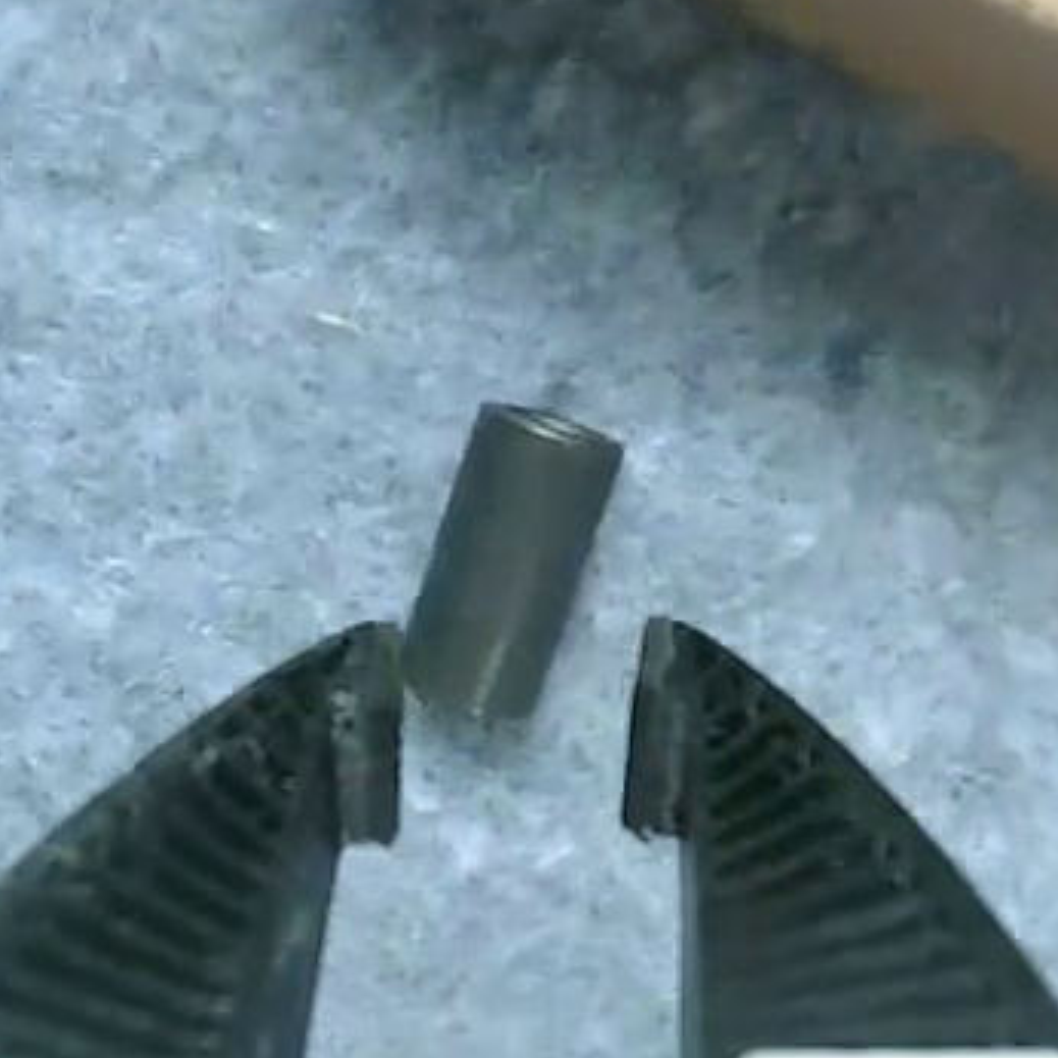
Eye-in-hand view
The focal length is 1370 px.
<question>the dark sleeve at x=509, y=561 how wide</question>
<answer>1.8cm.</answer>
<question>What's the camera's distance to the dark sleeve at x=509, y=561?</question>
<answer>15.6cm.</answer>
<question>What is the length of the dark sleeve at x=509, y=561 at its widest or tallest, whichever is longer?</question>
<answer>3.7cm.</answer>
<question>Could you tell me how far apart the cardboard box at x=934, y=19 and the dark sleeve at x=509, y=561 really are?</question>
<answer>7.2cm.</answer>
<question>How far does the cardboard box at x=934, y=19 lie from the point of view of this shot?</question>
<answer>12.8cm.</answer>
